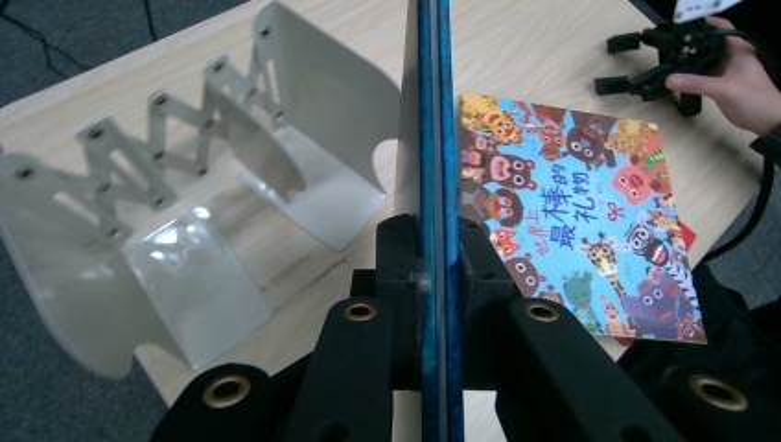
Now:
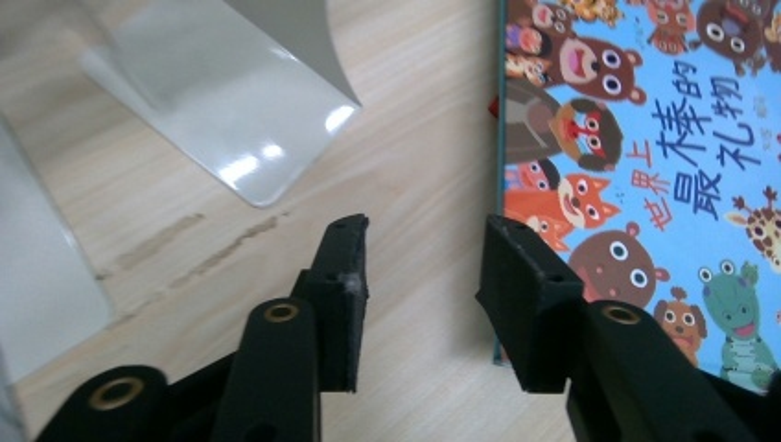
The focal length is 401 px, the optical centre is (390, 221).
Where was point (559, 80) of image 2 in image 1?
[490, 179]
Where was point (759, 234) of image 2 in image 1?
[594, 256]
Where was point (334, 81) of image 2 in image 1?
[371, 181]
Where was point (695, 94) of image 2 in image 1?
[563, 182]
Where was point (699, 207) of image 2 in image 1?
[563, 243]
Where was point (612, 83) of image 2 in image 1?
[518, 179]
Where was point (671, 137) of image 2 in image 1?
[549, 207]
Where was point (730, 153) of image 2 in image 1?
[581, 214]
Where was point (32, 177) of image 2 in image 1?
[225, 240]
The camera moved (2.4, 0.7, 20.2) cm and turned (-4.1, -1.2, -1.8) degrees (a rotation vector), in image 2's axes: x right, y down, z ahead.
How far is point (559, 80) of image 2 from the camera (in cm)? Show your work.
Same point in image 1: (490, 179)
Lens distortion: small
With the camera's turn undone = (490, 179) rotated by (4.1, 1.2, 1.8) degrees = (502, 153)
Parallax in y = 153 - 80 = 73 px
Pixels from centre = 153 - 221 = -68 px
Depth = (focal length * move down - pixels from centre * move ahead) / parallax = (401 * 0.7 - (-68) * 20.2) / 73 = (280.7 - (-1373.6)) / 73 = 1654.3 / 73 = 22.7 cm
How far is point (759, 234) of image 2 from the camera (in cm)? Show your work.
Same point in image 1: (594, 256)
Lens distortion: small
With the camera's turn undone = (594, 256) rotated by (4.1, 1.2, 1.8) degrees = (603, 234)
Parallax in x = 603 - 759 = -156 px
Pixels from centre = 603 - 390 = 213 px
Depth = (focal length * move right - pixels from centre * move ahead) / parallax = (401 * 2.4 - 213 * 20.2) / (-156) = (962.4 - 4302.6) / (-156) = -3340.2 / (-156) = 21.4 cm
